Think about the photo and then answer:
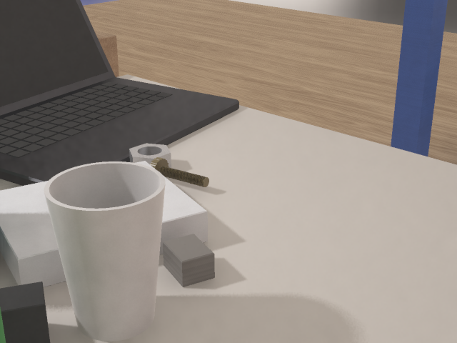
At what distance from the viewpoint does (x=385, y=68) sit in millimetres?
3912

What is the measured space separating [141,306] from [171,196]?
0.149 meters

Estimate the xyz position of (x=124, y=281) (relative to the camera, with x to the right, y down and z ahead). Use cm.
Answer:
(-6.3, 6.6, 40.7)

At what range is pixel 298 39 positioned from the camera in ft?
15.195

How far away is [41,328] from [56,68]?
1.781ft

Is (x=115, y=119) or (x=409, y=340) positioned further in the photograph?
(x=115, y=119)

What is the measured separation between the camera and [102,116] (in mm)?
805

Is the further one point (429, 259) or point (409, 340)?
point (429, 259)

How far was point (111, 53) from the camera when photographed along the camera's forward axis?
308.1 cm

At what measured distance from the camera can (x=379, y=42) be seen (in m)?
4.548

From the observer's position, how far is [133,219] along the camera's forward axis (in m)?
0.389

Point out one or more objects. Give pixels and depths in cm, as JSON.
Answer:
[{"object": "cup", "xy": [109, 244], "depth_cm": 39.1}, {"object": "block", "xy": [188, 260], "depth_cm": 47.8}]

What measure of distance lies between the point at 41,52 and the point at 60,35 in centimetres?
4.6

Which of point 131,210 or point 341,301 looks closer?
point 131,210

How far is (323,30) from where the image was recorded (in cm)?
492.6

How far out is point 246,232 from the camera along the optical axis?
56.1 cm

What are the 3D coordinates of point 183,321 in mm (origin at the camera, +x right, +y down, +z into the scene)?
(-30, 100, 447)

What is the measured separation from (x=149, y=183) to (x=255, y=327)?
0.117 m
